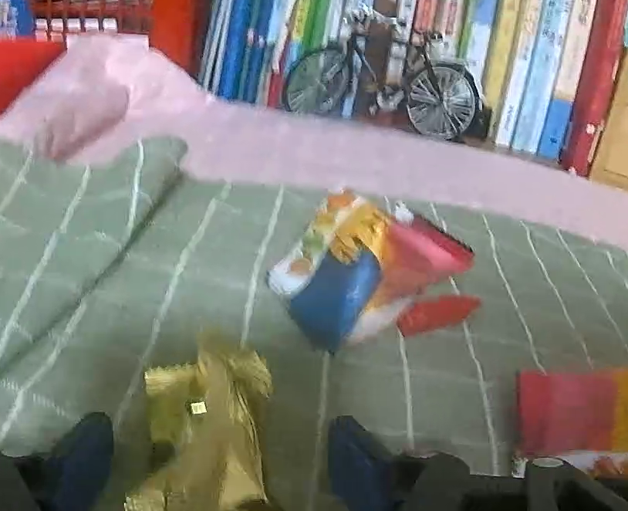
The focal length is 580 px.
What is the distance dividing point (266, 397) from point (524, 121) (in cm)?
42.7

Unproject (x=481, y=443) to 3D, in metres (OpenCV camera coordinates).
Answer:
(0.057, 0.061, 0.179)

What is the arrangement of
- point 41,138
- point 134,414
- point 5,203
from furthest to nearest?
point 41,138 > point 5,203 > point 134,414

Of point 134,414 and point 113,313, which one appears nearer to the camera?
point 134,414

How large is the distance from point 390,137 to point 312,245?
9.76 inches

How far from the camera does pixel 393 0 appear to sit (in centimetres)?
44.5

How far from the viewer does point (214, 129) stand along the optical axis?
38.5 centimetres

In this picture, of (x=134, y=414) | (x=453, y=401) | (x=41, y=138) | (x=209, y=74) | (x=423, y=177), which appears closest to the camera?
(x=134, y=414)

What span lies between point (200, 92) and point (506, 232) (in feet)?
0.817

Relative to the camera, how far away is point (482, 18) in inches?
18.29

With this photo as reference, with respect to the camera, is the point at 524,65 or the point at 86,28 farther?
the point at 524,65

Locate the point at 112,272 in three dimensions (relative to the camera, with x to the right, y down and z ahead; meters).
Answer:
(-0.079, 0.006, 0.218)

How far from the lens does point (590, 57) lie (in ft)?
1.509

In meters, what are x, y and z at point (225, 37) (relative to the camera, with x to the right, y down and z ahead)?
(-0.066, -0.174, 0.433)

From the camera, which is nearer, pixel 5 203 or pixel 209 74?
pixel 5 203

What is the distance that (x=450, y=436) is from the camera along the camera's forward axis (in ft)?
0.590

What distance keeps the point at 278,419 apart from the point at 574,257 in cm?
22.6

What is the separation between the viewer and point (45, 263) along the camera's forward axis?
0.202 meters

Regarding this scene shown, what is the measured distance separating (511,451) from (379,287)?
0.074m

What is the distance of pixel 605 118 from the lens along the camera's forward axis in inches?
18.45

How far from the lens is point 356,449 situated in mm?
110

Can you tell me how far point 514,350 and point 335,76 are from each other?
0.984 feet

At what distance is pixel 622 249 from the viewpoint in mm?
346
